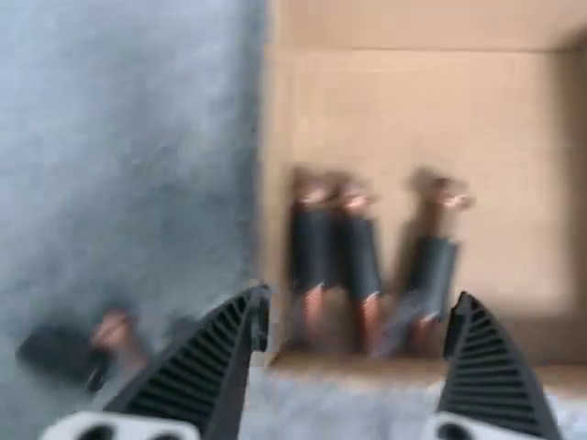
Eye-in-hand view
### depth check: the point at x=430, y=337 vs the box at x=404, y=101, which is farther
The box at x=404, y=101.

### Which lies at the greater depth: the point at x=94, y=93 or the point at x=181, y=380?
The point at x=94, y=93.

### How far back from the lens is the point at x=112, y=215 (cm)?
19.5 centimeters.

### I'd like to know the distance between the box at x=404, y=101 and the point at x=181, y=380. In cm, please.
16.2 centimeters.

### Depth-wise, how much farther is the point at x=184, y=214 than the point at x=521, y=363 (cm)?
10.3 centimeters.

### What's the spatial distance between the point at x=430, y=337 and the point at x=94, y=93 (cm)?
19.6 centimeters.

